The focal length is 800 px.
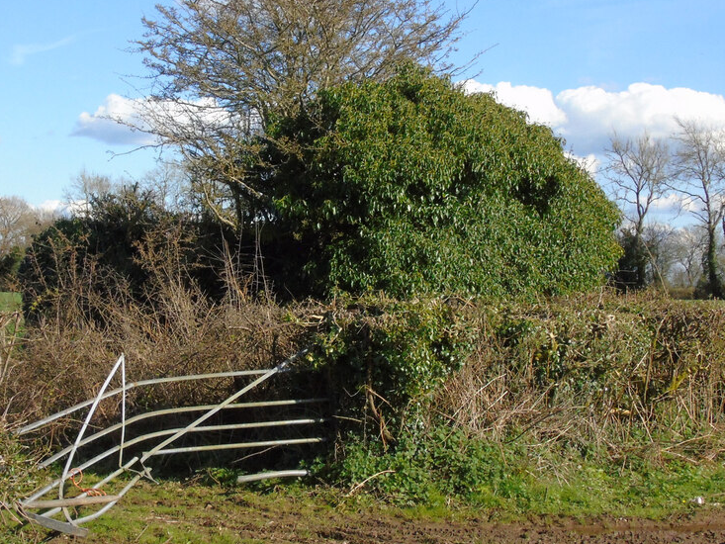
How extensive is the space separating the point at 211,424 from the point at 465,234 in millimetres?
6600

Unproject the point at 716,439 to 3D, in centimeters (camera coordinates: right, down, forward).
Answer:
(478, 227, 1110)

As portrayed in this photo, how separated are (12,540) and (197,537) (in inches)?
82.1

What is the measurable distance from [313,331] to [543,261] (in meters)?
7.57

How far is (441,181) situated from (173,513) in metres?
8.16

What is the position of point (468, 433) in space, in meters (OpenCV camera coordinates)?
(1.23, 1.88, 9.36)

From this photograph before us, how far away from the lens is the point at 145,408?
10.7m

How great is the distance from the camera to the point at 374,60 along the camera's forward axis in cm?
2063

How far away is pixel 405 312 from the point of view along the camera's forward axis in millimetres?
9224

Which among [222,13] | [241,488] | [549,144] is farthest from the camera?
[222,13]

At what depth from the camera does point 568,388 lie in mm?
10088

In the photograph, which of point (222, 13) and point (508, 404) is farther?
point (222, 13)

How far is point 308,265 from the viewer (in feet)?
48.9

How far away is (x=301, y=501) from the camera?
868 centimetres

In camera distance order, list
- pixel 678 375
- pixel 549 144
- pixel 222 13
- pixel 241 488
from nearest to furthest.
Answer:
pixel 241 488 < pixel 678 375 < pixel 549 144 < pixel 222 13

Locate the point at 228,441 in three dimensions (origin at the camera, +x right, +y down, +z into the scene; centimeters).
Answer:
(-173, 219, 1022)

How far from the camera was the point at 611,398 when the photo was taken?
415 inches

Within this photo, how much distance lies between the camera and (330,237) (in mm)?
15051

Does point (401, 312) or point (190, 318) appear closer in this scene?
point (401, 312)

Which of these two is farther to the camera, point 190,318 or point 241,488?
point 190,318

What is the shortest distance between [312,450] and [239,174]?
352 inches

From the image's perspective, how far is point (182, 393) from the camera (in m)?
10.7

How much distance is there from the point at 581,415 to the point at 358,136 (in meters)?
6.77
